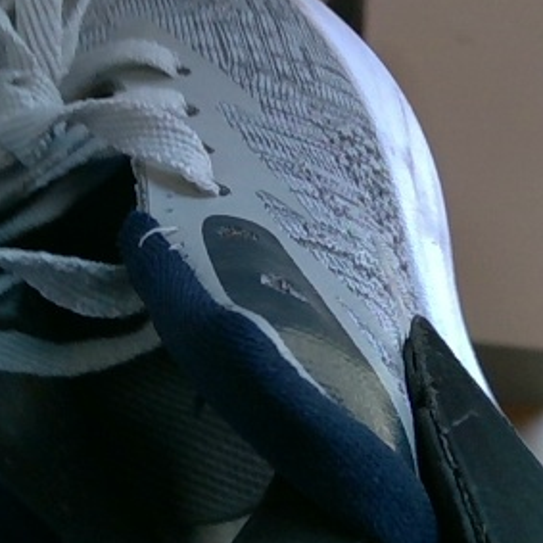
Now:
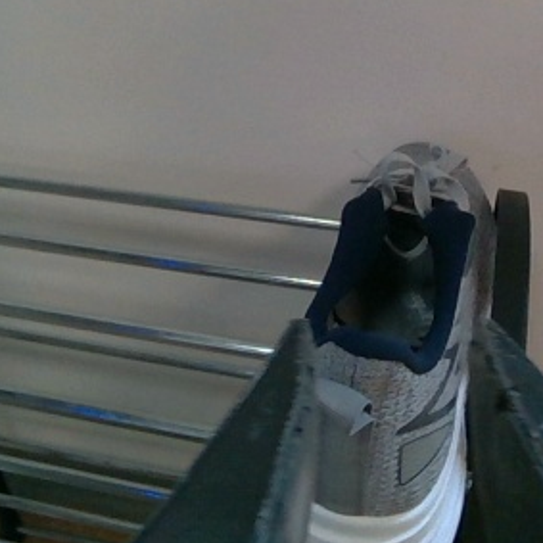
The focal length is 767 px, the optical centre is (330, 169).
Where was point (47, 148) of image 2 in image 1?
out of view
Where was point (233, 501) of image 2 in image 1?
on the gripper
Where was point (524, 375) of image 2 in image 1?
on the gripper
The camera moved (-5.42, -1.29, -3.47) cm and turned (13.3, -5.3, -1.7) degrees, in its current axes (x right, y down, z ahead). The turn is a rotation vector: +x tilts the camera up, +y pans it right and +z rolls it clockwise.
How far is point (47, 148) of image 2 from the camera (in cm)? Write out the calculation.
In image 1: out of view, so can't triangulate
Depth ≈ 59.5 cm
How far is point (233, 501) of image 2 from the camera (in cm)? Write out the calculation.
In image 1: it moves with the camera, so can't triangulate
Depth ≈ 6.7 cm
